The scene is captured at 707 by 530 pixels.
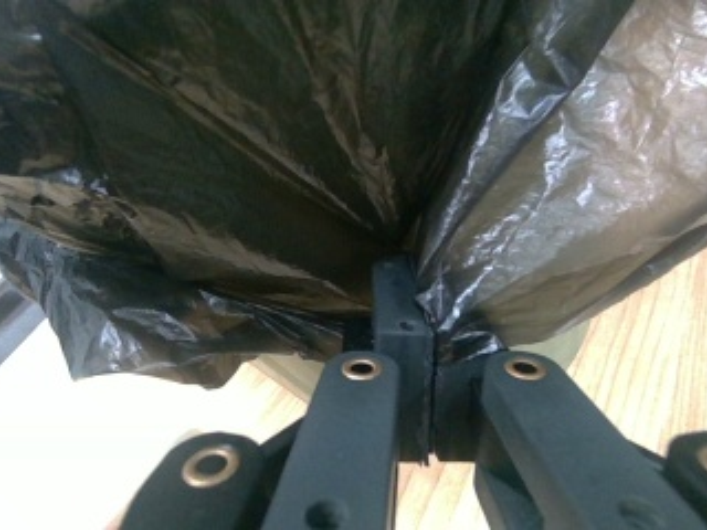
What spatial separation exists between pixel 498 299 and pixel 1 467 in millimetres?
344

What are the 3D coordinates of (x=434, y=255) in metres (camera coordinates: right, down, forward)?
(0.015, -0.002, 0.086)

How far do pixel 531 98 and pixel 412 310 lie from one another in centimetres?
4.1

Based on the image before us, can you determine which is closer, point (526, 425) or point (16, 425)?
point (526, 425)

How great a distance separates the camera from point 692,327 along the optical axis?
194 mm

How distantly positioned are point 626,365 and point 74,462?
294 mm

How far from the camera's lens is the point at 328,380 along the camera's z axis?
0.068 m

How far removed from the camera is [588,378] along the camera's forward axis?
0.647 ft

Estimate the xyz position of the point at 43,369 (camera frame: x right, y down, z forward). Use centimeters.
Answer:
(-22.4, 7.6, 34.8)

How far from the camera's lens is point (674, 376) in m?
0.185

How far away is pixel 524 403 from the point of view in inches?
2.50

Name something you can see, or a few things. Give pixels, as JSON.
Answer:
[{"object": "bag", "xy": [259, 166]}]

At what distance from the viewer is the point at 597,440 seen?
57mm

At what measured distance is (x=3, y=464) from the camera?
298 millimetres

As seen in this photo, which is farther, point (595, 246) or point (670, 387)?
point (670, 387)

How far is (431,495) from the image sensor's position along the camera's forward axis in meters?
0.192

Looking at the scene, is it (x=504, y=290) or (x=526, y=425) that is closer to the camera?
(x=526, y=425)

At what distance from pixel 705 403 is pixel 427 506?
0.112m
